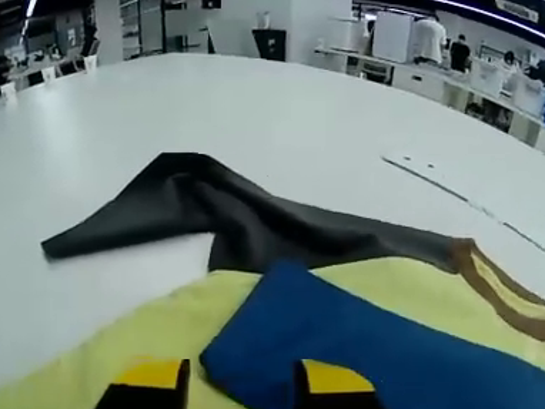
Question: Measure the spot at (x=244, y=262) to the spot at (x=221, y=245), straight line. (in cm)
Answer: Approximately 2.7 cm.

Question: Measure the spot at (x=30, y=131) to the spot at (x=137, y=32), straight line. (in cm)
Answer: Approximately 634.0 cm.

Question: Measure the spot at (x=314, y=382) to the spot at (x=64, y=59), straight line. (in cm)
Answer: Approximately 576.1 cm.

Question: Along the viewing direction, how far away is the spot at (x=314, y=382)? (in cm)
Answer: 8.4 cm from the camera.

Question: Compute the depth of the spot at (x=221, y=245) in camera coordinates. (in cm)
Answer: It's roughly 21.5 cm from the lens.

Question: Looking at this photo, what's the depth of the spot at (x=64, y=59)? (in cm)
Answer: About 381.8 cm.

